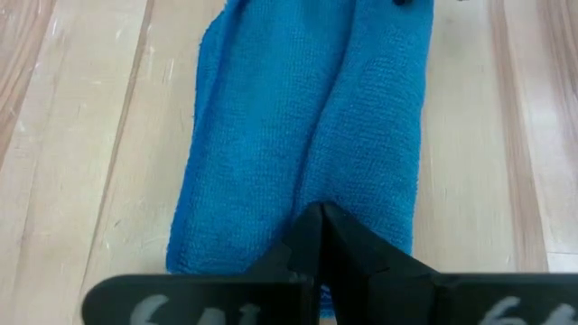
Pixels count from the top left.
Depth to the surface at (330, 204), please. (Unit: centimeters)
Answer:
10.2 cm
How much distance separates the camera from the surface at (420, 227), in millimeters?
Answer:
122 mm
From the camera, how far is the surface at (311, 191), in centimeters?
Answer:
10.4 cm
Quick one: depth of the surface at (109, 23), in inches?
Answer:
5.5 in
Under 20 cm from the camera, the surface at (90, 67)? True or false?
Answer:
true
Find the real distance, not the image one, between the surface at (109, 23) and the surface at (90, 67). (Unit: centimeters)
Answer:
2.4 cm
